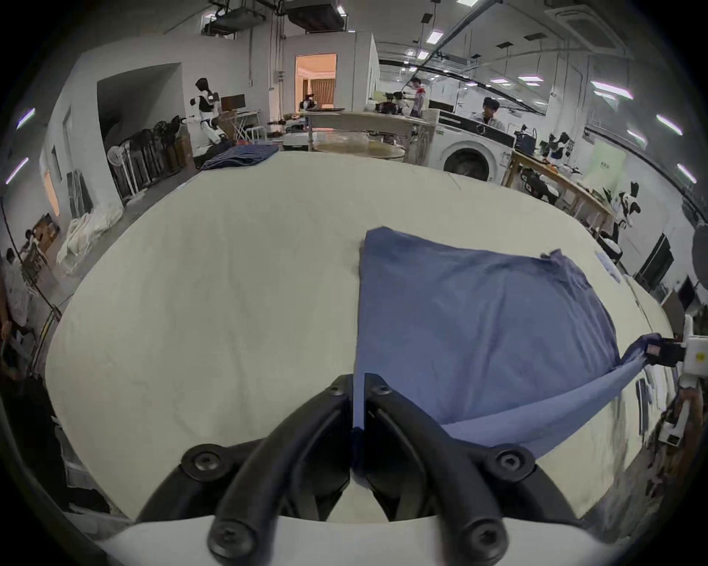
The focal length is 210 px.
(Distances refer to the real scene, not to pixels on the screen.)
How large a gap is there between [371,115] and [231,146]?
109.23 inches

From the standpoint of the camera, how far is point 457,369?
0.224m

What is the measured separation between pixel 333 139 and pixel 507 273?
6.083ft

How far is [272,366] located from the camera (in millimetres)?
207

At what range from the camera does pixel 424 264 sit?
0.338 m

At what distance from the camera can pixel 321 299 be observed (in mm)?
273

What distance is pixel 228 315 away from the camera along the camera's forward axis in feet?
0.782

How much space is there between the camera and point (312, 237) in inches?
14.14

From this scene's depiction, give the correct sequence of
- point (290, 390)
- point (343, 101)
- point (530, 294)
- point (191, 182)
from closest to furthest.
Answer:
point (290, 390)
point (530, 294)
point (191, 182)
point (343, 101)

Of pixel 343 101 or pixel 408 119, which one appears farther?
pixel 343 101

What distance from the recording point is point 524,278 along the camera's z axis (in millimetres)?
342

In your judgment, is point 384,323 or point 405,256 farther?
point 405,256

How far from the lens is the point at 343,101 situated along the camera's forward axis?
168.86 inches

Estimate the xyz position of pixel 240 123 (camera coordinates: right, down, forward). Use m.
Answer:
(-2.245, -3.157, 2.958)

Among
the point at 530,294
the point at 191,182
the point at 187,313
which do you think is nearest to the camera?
the point at 187,313

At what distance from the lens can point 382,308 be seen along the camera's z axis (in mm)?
272

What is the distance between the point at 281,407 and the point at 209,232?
0.357m

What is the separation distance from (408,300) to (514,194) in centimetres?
92.2

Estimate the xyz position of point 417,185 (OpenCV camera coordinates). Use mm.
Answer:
(198, -308, 594)

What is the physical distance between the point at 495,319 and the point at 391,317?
0.560 ft

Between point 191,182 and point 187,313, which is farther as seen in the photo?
point 191,182

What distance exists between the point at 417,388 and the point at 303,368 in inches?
5.00

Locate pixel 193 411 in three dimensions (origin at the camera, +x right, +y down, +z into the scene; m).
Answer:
(-0.173, 0.138, 0.154)
